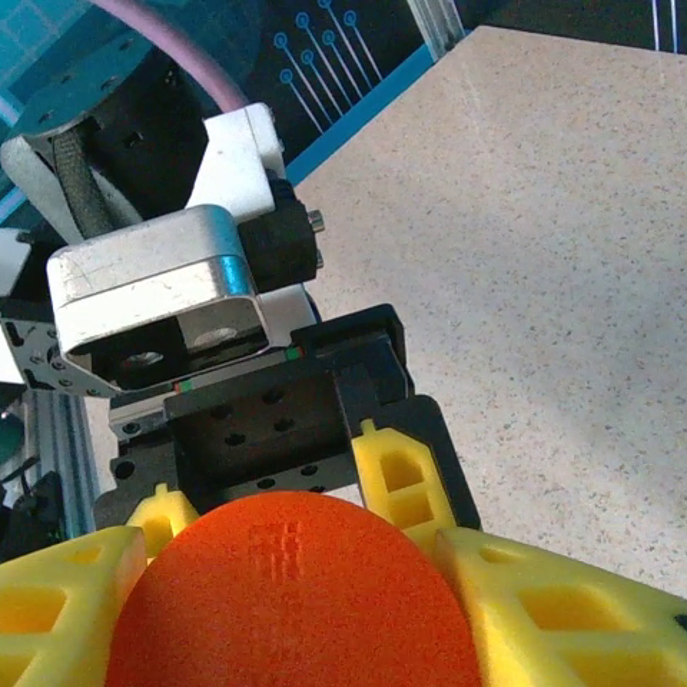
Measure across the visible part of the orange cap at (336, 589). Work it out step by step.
True span ≈ 4.2 cm
Opposite edges: (133, 589), (450, 589)
Span in pixels = 450 - 133 = 317 px
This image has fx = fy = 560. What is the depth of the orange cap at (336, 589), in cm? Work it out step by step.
Distance = focal length × true span / span in pixels = 560 × 4.2 / 317 = 7.4 cm
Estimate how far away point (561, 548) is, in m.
0.333
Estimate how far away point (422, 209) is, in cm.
57.4
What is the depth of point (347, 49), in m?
0.748
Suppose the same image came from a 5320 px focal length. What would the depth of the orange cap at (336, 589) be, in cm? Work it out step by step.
Distance = focal length × true span / span in pixels = 5320 × 4.2 / 317 = 70.5 cm
